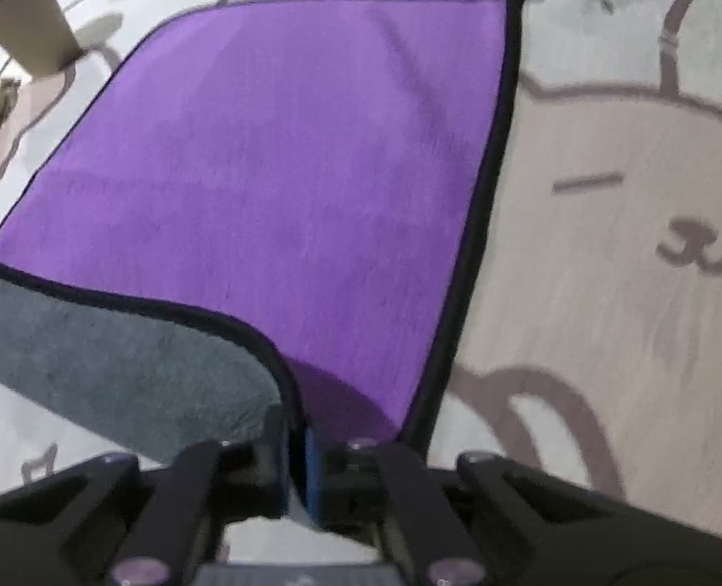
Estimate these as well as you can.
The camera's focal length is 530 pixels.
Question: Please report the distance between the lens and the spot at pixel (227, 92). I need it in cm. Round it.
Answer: 30 cm

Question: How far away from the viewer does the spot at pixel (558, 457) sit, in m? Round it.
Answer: 0.17 m

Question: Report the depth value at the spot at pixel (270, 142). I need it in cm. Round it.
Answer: 27 cm

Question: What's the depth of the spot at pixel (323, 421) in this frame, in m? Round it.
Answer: 0.19 m

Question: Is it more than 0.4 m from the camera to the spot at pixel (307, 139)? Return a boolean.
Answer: false

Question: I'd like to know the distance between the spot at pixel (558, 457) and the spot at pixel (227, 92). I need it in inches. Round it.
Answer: 11 in

